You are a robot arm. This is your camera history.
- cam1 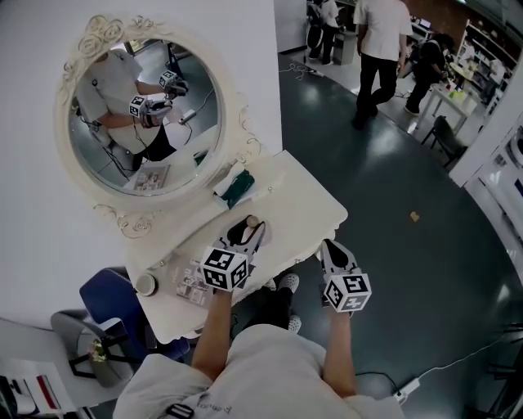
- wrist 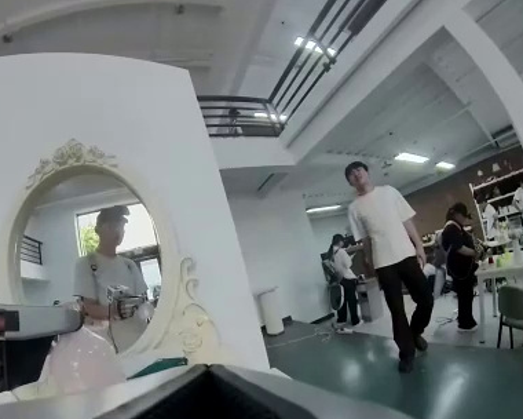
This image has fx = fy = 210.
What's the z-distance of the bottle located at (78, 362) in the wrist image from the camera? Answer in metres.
Around 0.12 metres
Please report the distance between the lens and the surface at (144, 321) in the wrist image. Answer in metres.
Around 0.43 metres
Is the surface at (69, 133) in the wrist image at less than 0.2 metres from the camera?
No
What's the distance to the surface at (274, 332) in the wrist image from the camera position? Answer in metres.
Around 2.87 metres
